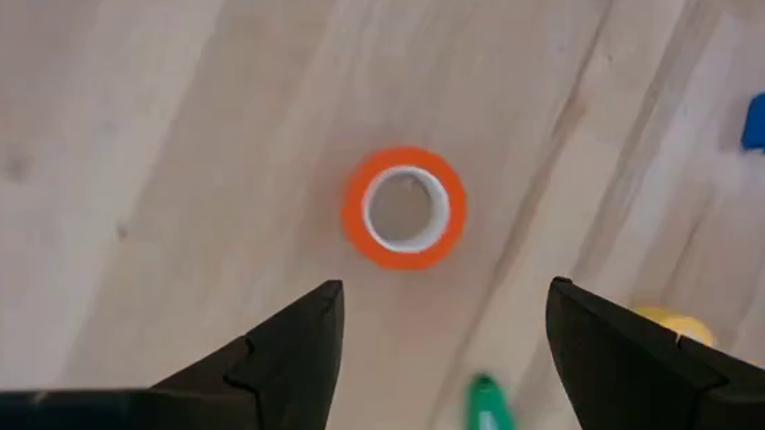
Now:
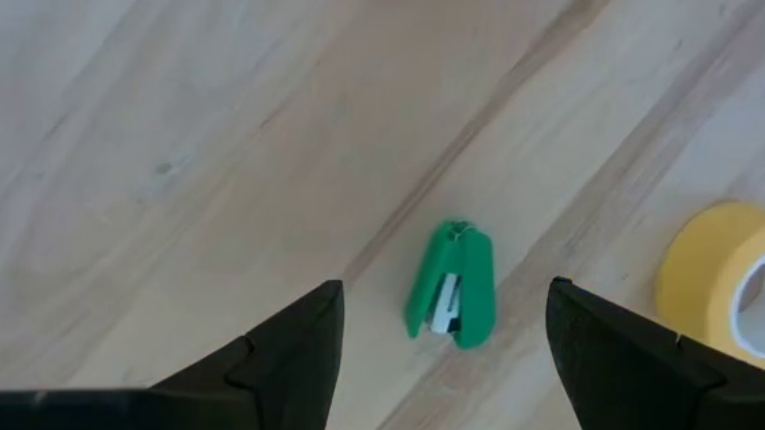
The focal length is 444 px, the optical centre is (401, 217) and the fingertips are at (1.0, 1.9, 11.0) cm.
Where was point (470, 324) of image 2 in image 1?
out of view
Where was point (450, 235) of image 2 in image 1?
[479, 389]
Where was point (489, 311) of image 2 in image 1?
[512, 424]
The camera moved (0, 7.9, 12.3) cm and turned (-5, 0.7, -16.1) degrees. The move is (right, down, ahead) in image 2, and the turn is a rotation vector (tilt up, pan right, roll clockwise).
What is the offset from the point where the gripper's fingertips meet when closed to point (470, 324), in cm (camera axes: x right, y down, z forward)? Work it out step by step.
In image 1: out of view, so can't triangulate
Depth by eye ≈ 13.8 cm
Right of the camera = (x − centre x) × depth / focal length = (470 − 401) × 13.8 / 444 = 2.1 cm
Down from the camera = (y − centre y) × depth / focal length = (324 − 217) × 13.8 / 444 = 3.3 cm
Offset = (right, down, depth) − fingertips = (2.1, 3.3, 13.8) − (1.0, 1.9, 11.0) = (1.1, 1.4, 2.8) cm
Between the fingers? no
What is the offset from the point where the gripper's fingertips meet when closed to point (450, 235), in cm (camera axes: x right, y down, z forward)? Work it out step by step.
In image 1: (479, 389)
Lens distortion: small
With the camera's turn undone = (479, 389) rotated by (5, -0.7, 16.1) degrees = (427, 360)
Shift in y = 360 − 235 = 125 px
Pixels from centre = 360 − 217 = 143 px
Depth = (focal length × move down − pixels from centre × move ahead) / shift = (444 × 7.9 − 143 × 12.3) / 125 = (3507.6 − 1758.9) / 125 = 1748.7 / 125 = 14.0 cm
Right of the camera = (x − centre x) × depth / focal length = (450 − 401) × 14.0 / 444 = 1.5 cm
Down from the camera = (y − centre y) × depth / focal length = (235 − 217) × 14.0 / 444 = 0.6 cm
Offset = (right, down, depth) − fingertips = (1.5, 0.6, 14.0) − (1.0, 1.9, 11.0) = (0.5, -1.3, 3.0) cm
Between the fingers? no
